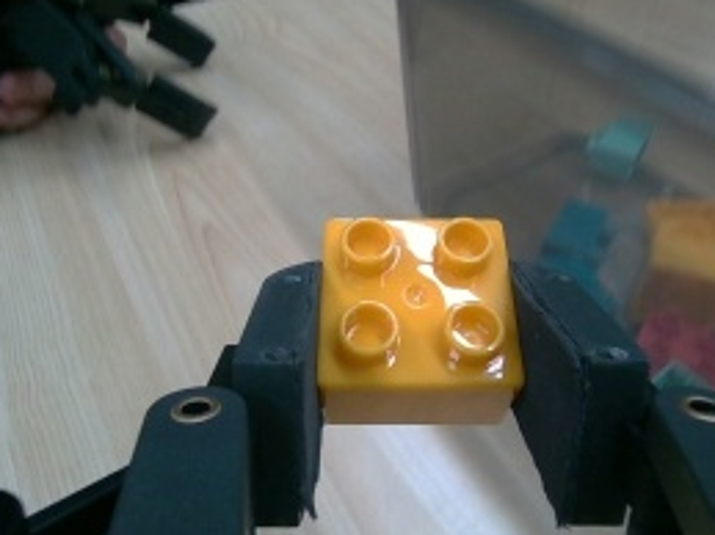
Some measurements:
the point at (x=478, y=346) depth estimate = 9.3 cm
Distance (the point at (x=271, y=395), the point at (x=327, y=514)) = 14.0 cm
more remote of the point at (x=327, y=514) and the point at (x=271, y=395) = The point at (x=327, y=514)
